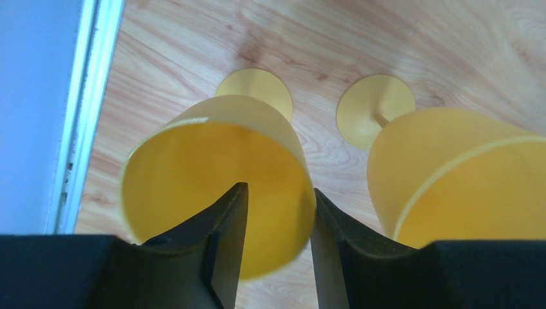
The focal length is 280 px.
What is the distance between the camera and the spot at (23, 197)? [mm]
312

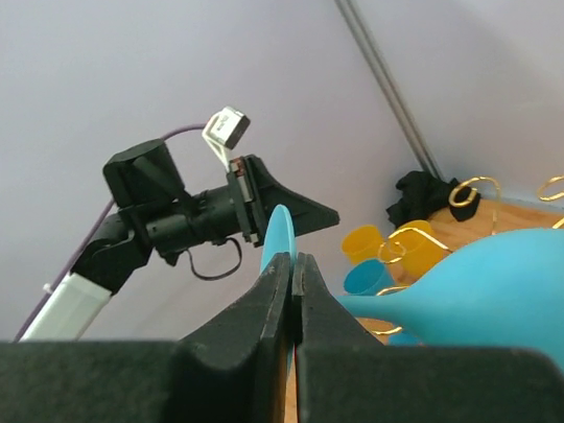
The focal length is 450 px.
What is the distance between the camera and the spot at (9, 108)? [mm]
770

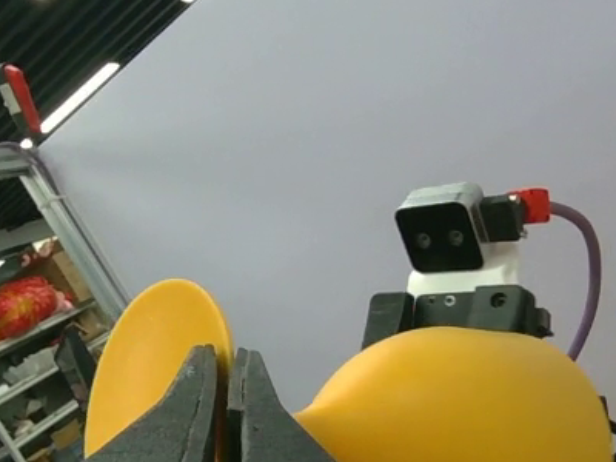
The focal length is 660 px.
What is the distance between the camera and the spot at (613, 287)? [mm]
699

